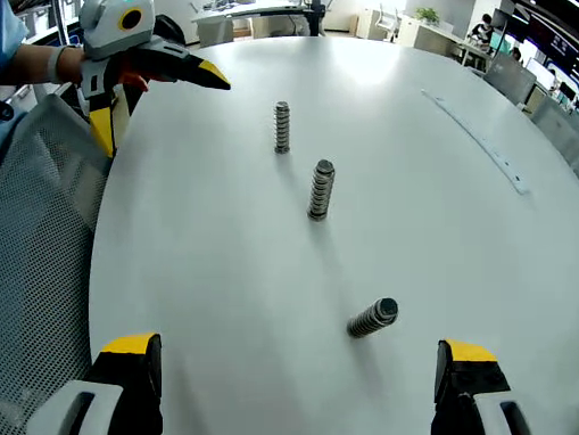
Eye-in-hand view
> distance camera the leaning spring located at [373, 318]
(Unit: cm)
12.2 cm
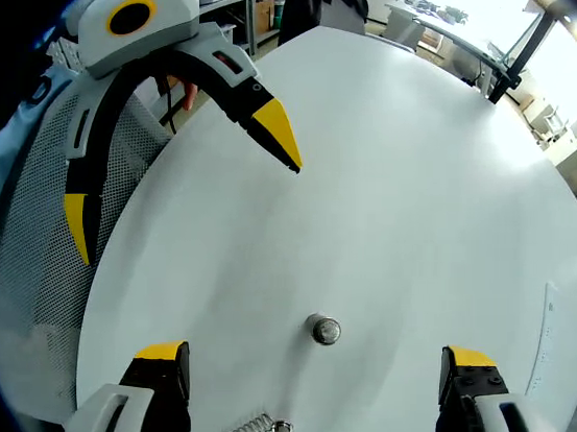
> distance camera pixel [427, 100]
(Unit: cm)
26.5 cm
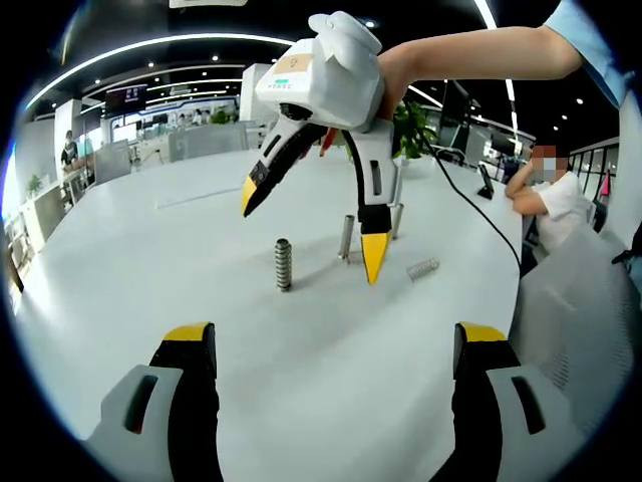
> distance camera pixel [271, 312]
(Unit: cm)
18.7 cm
